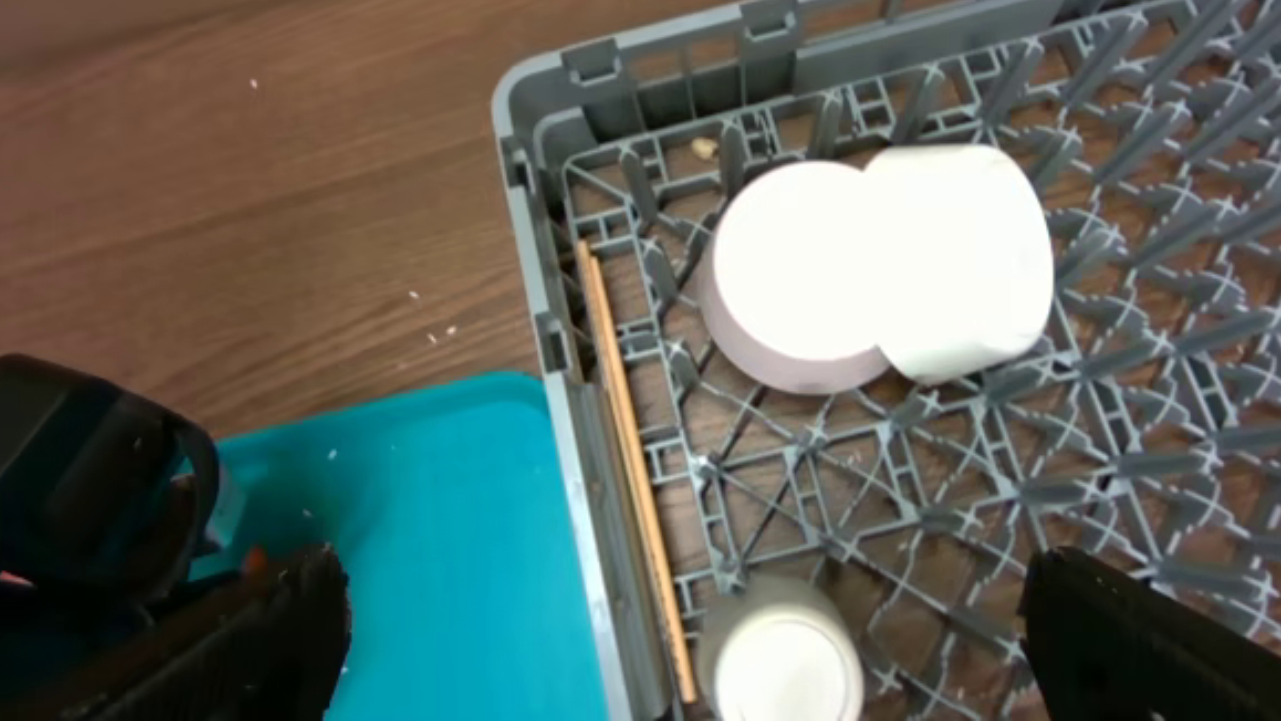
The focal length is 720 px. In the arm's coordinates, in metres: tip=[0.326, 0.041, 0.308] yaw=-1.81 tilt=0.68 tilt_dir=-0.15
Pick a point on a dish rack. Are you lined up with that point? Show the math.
Dish rack: at (1162, 56)
Where the gripper would land, going straight down: (730, 520)
Offset right in the image ≈ 0.247 m
Offset up in the image ≈ 0.255 m
Image right, in the arm's axes = (cos(yaw), sin(yaw)) = (cos(-1.81), sin(-1.81)) = (-0.237, -0.972)
Image up, in the arm's axes = (-sin(yaw), cos(yaw)) = (0.972, -0.237)
Move = offset right × image right + offset up × image up = 0.247 × (-0.237, -0.972) + 0.255 × (0.972, -0.237) = (0.189, -0.301) m
Target = tip + move = (0.326, 0.041) + (0.189, -0.301) = (0.515, -0.260) m
Distance to move = √(0.189² + (-0.301)²) = 0.355 m
Lined up (within 0.02 m)? 0.355 ≥ 0.02, so no
